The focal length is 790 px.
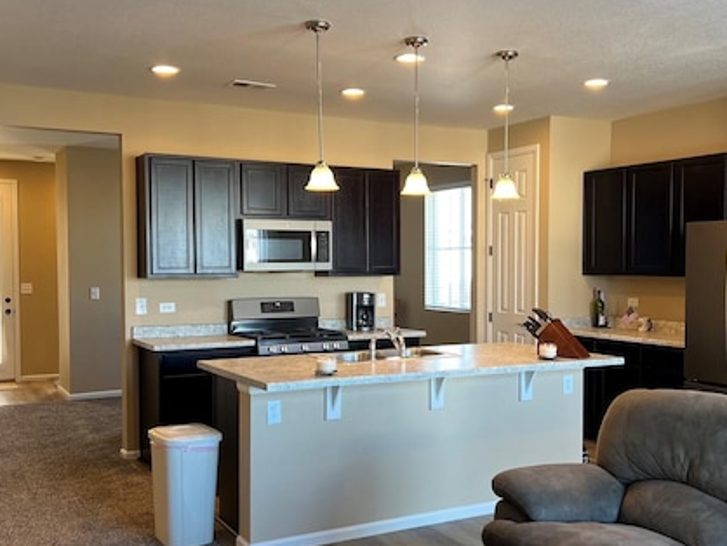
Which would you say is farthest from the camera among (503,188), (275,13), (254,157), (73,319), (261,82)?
(73,319)

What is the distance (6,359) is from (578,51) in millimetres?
7876

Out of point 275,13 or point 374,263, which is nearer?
point 275,13

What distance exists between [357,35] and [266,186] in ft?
7.28

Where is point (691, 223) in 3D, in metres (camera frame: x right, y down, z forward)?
(2.26, -0.34, 5.35)

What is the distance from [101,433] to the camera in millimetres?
6927

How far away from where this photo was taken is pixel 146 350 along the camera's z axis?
5.82 metres

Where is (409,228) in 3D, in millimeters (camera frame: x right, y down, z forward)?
(586, -557, 9946)

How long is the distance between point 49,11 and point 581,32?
2.74 meters

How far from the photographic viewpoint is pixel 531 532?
2954 mm

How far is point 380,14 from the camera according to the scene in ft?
13.0

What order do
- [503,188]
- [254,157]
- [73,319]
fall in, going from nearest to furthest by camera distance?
1. [503,188]
2. [254,157]
3. [73,319]

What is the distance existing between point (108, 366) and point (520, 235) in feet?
15.5

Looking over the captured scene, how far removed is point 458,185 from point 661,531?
22.1 ft

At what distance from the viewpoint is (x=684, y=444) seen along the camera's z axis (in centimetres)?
309

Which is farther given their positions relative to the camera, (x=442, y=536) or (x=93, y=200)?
(x=93, y=200)

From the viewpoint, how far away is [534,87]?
18.5 ft

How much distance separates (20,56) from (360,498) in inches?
130

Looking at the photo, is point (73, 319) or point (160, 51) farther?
point (73, 319)

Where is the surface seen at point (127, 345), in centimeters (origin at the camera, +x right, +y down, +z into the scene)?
(-178, 55, 612)

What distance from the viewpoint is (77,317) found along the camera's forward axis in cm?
869

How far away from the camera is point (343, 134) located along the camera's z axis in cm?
692

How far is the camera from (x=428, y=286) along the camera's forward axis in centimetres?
993
